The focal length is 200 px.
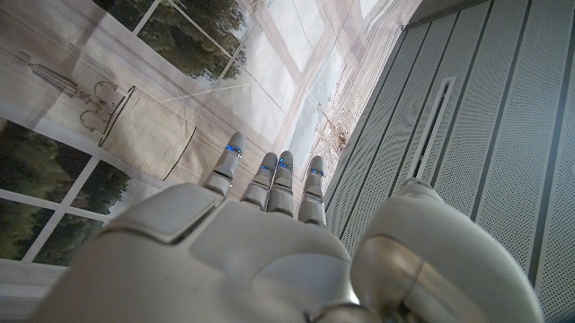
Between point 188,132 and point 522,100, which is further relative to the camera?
point 522,100

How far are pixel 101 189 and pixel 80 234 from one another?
0.245 ft

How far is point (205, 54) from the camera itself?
14.13 inches

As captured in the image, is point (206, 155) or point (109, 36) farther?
point (206, 155)

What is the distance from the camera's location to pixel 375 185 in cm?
134.3

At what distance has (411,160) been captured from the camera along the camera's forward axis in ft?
4.199

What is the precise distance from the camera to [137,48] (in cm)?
31.3

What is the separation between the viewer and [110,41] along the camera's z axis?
11.61 inches

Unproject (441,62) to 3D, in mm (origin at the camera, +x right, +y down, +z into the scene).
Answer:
(1140, -745, 1513)

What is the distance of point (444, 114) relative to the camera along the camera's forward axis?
1.302 metres

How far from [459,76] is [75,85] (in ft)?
6.171

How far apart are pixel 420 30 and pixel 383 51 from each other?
154.2 cm

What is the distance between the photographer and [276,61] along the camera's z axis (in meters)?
0.433

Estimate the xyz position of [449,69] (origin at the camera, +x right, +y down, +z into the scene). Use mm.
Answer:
(1144, -662, 1441)

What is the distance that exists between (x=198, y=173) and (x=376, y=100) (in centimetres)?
171.6

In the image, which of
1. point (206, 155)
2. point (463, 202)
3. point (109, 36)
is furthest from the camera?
point (463, 202)

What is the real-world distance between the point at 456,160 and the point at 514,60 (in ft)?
2.274

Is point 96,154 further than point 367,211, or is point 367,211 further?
point 367,211

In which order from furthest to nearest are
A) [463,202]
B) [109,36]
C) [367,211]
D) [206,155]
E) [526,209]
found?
[367,211] > [463,202] > [526,209] > [206,155] > [109,36]

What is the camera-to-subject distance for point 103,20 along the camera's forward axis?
28.7 centimetres

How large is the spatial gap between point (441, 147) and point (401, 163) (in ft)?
0.760

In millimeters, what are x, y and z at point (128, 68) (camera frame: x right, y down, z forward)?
(-253, -145, 312)

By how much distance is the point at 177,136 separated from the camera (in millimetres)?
371
